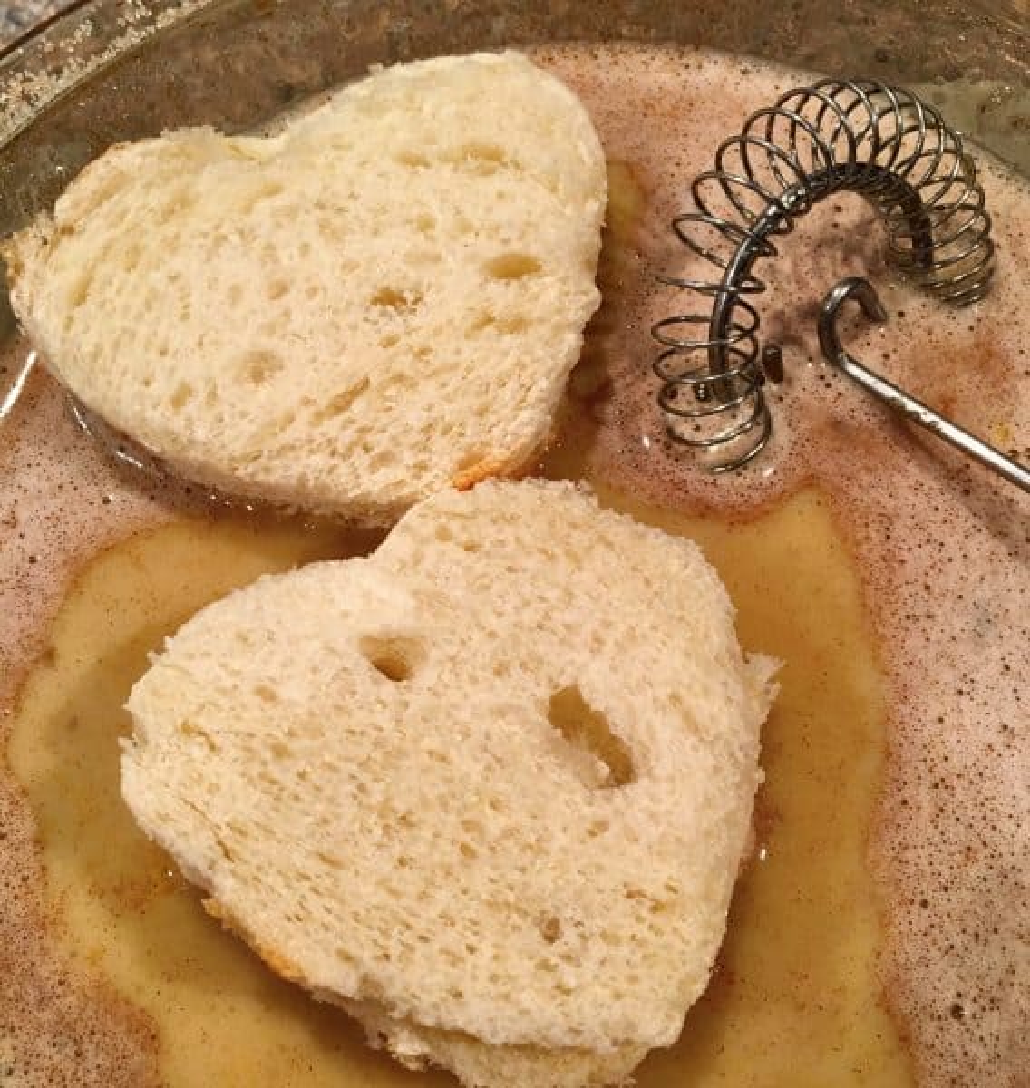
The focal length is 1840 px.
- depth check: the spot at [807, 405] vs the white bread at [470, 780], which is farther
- the spot at [807, 405]
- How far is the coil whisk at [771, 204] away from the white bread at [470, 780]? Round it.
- 9cm
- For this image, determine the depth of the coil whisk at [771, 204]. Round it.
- 26cm
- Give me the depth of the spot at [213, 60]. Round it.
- 29cm
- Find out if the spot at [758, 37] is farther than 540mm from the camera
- no
